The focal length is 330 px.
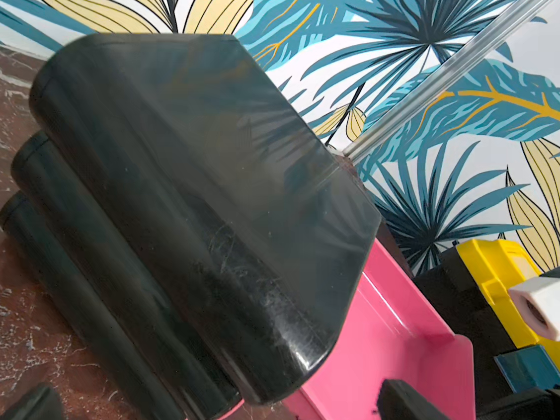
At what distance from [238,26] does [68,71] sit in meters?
0.386

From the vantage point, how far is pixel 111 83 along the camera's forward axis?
16.0cm

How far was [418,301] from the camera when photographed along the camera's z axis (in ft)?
1.051

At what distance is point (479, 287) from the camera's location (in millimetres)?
553

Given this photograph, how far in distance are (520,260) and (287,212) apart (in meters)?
0.524

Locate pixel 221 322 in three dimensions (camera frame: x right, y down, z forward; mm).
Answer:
(-29, 50, 156)

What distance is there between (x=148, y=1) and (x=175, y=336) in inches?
15.54

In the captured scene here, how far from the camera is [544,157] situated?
2.330 ft

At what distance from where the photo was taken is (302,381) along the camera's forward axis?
0.157m

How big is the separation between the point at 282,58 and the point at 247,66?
334 mm

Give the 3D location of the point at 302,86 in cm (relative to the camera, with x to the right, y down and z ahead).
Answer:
(3.6, -22.3, 65.8)

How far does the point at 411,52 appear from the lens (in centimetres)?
72.2

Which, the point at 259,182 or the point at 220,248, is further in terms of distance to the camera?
the point at 259,182

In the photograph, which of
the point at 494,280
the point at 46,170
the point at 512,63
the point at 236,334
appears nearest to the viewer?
the point at 236,334

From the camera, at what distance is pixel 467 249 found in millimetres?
569

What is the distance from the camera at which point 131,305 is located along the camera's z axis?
0.603 feet

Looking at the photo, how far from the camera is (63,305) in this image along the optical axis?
22.0 centimetres

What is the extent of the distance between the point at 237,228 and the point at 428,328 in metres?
0.239

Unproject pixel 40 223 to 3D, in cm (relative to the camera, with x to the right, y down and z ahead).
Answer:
(-16.6, 0.9, 20.6)

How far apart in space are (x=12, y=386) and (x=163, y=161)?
18.9 centimetres

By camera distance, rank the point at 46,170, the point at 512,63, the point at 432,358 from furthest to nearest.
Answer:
the point at 512,63
the point at 432,358
the point at 46,170

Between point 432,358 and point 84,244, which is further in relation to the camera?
point 432,358
